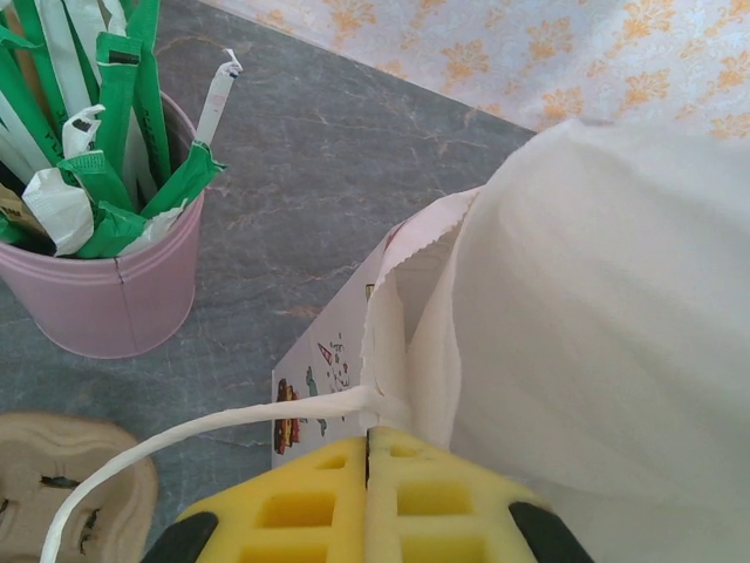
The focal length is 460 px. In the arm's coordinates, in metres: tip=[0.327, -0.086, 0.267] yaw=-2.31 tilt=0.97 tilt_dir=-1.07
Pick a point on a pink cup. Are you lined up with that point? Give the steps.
Pink cup: pixel (108, 310)
Where the gripper would land if it went straight down: (220, 487)
Offset right in the picture ≈ -0.076 m
Offset up in the picture ≈ 0.079 m
Picture right, in the arm's axes = (cos(yaw), sin(yaw)) = (cos(-2.31), sin(-2.31)) = (-0.674, -0.739)
Picture up, in the arm's axes = (-sin(yaw), cos(yaw)) = (0.739, -0.674)
Move = offset right * picture right + offset up * picture up = -0.076 * (-0.674, -0.739) + 0.079 * (0.739, -0.674) = (0.110, 0.003) m
Goal = tip + move = (0.327, -0.086) + (0.110, 0.003) = (0.437, -0.083) m
Length of the move = sqrt(0.110^2 + 0.003^2) = 0.110 m
Lined up (within 0.02 m)? 0.110 >= 0.02, so no
